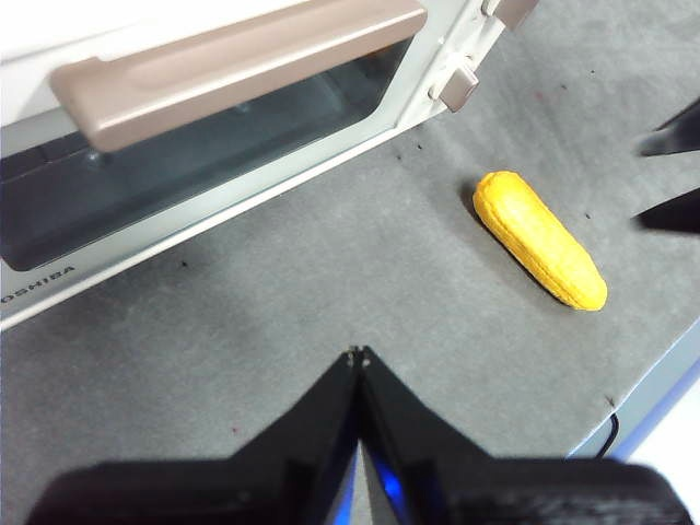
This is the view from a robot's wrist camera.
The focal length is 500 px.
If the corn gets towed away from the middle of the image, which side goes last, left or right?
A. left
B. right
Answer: A.
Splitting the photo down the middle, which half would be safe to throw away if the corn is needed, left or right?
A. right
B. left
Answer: B.
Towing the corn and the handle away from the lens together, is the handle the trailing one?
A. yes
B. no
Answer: A.
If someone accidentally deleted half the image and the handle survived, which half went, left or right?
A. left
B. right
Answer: B.
